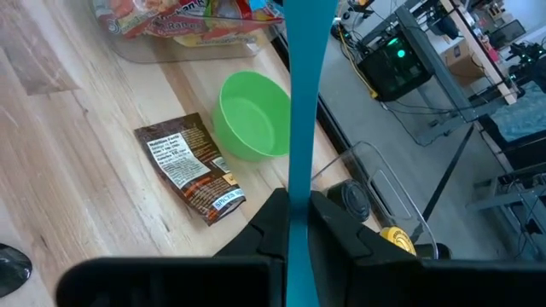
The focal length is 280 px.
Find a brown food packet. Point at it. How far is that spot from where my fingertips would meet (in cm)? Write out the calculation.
Where the fingertips would meet: at (300, 202), depth ≈ 10.9 cm
Brown food packet: at (177, 143), depth ≈ 30.4 cm
Ahead = object depth − fingertip depth = 30.4 − 10.9 = 19.5 cm
Right of the fingertips ≈ -11.6 cm
Down from the fingertips ≈ -3.1 cm
Straight-line distance = √(ahead² + right² + down²) = √(19.5² + (-11.6)² + (-3.1)²) = 22.9 cm
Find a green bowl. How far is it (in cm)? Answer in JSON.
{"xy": [251, 113], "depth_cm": 38.7}
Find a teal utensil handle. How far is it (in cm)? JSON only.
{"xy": [308, 14], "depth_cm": 7.7}
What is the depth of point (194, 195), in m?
0.27
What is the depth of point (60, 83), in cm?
25.8
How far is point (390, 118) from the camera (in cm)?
280.8
